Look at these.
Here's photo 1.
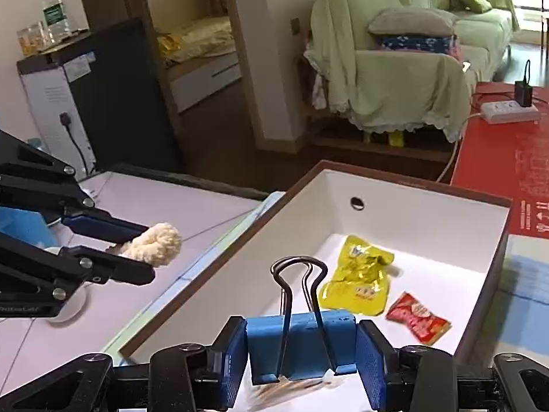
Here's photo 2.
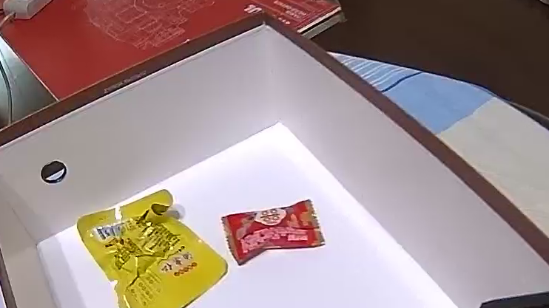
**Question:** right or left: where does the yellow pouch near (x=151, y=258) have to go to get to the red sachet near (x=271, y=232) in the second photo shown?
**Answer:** right

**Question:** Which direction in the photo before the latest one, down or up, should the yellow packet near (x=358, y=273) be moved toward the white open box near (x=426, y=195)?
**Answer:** up

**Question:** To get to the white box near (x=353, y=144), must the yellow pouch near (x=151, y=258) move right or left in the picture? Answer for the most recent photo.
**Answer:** right

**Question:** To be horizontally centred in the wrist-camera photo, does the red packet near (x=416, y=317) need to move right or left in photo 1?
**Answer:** left

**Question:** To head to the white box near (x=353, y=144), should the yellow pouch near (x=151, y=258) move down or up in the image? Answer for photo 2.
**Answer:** up

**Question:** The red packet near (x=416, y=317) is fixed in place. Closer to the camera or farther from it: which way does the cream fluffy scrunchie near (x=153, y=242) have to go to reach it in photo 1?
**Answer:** farther

